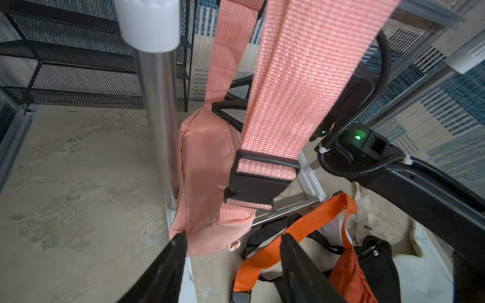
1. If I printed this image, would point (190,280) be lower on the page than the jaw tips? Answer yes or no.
Yes.
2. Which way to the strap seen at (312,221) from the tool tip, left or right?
Right, no doubt.
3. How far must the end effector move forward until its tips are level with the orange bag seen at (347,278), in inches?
Around 5.5 in to go.
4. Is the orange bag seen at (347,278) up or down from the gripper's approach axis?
Move down.
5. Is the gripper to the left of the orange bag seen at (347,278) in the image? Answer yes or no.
yes
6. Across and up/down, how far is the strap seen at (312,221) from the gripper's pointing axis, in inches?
The gripper should go 7.9 in right and 10.6 in down.
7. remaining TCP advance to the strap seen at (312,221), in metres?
Roughly 0.246 m ahead of the tips.
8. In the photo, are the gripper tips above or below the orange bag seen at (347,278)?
The gripper tips appear above the orange bag seen at (347,278) in the photo.
